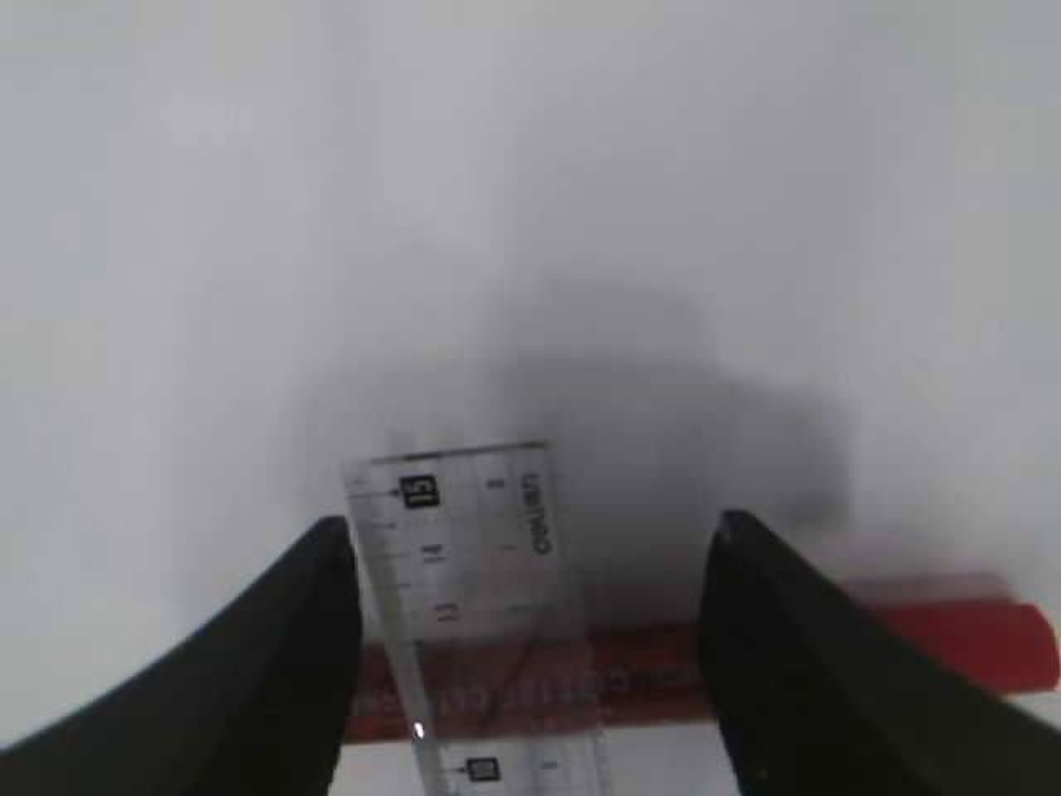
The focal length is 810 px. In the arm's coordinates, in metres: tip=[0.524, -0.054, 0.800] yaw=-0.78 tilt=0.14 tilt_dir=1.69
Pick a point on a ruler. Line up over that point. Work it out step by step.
Ruler: pixel (466, 556)
Going straight down, the gripper lands at: (526, 537)
Offset right in the picture ≈ -0.007 m
Offset up in the picture ≈ 0.001 m
Picture right, in the arm's axes = (cos(yaw), sin(yaw)) = (cos(-0.78), sin(-0.78)) = (0.711, -0.703)
Picture up, in the arm's axes = (-sin(yaw), cos(yaw)) = (0.703, 0.711)
Move = offset right × picture right + offset up × picture up = -0.007 × (0.711, -0.703) + 0.001 × (0.703, 0.711) = (-0.004, 0.006) m
Goal = tip + move = (0.524, -0.054) + (-0.004, 0.006) = (0.520, -0.048) m
Distance to move = √((-0.004)² + 0.006²) = 0.007 m
Already lined up (within 0.02 m)? 0.007 < 0.02, so yes
